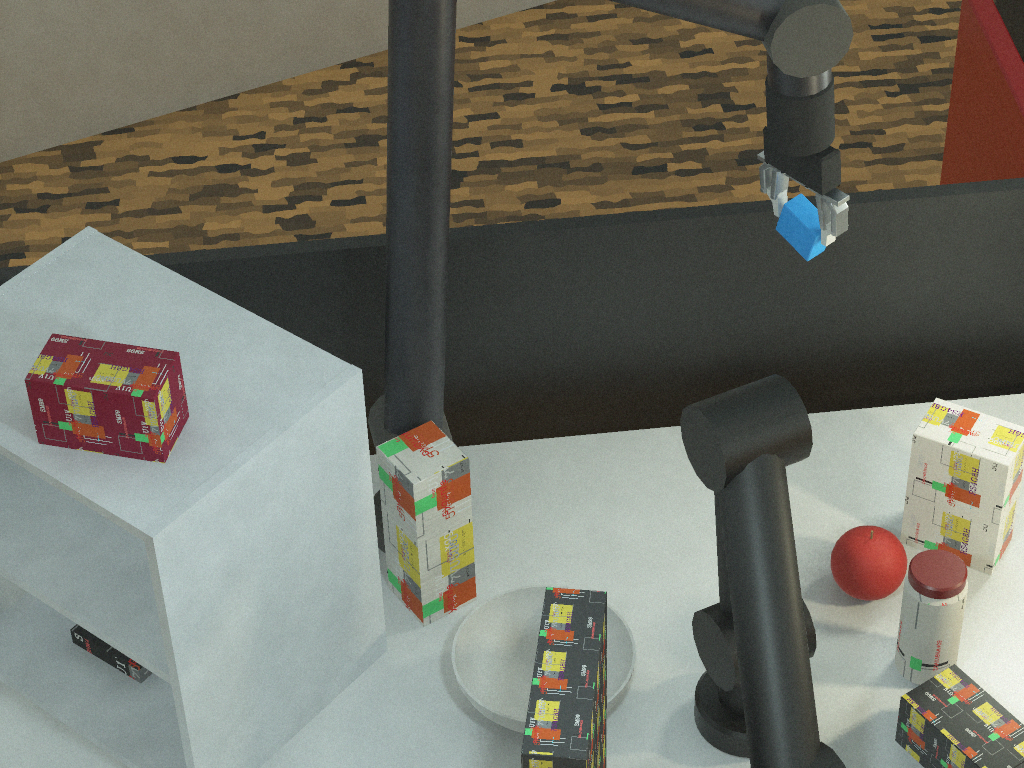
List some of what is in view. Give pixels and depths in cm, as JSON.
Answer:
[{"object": "jar", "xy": [931, 615], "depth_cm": 225.1}]

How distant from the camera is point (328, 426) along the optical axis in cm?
212.0

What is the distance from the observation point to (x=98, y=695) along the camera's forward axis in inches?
91.67

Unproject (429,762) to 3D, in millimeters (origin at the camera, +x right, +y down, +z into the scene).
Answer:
(-80, 368, 2270)

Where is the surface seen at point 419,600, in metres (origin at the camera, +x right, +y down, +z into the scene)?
(-0.094, 0.221, 2.380)

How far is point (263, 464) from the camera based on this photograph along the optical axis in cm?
206.0

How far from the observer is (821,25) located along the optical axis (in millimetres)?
2140

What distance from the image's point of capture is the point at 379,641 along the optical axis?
92.86 inches

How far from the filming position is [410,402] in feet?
7.70

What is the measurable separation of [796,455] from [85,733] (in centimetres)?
76.2

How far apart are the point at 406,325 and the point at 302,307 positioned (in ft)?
0.90

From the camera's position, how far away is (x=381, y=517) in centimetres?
247.3

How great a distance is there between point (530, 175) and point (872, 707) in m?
2.29

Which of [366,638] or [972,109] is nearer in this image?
[366,638]

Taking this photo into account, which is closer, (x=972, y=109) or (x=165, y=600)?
(x=165, y=600)

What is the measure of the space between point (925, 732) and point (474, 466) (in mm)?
612

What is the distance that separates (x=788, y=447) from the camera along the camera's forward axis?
206.2 centimetres
